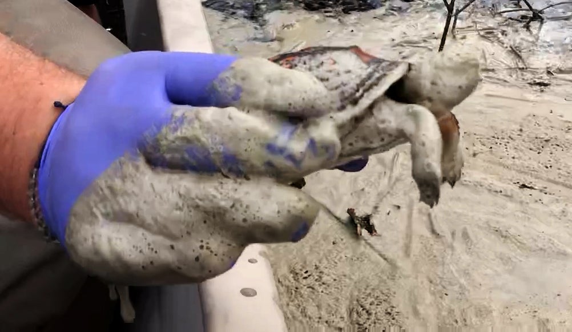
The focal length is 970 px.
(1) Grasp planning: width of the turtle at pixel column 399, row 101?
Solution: Maybe 103 mm.
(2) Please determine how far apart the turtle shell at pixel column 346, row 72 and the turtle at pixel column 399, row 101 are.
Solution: Roughly 36 mm in a straight line.
